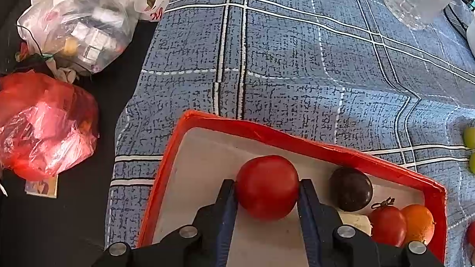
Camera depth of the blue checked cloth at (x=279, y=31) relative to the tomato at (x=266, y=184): farther.
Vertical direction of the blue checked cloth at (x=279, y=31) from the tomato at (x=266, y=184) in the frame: up
